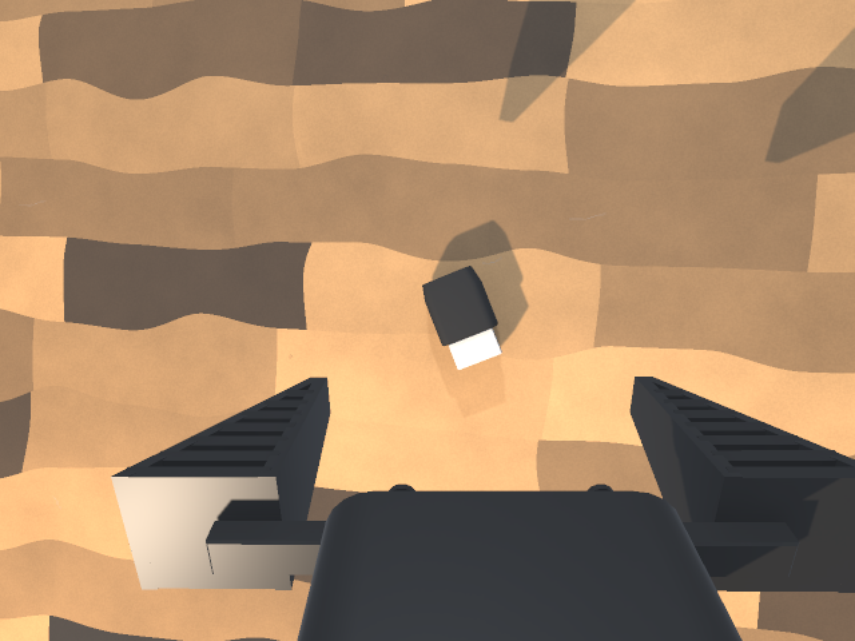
In the wrist camera frame, the gripper points at point column 477, row 238 by going up.
Seen from the wrist camera, the plug is offset from the fingertips by 3 millimetres to the left.
Distance from the fingertips to point column 333, row 401: 89 millimetres.
Right now, point column 605, row 19 is 146 millimetres from the gripper tips.
Looking through the camera, the plug is about 214 millimetres away.
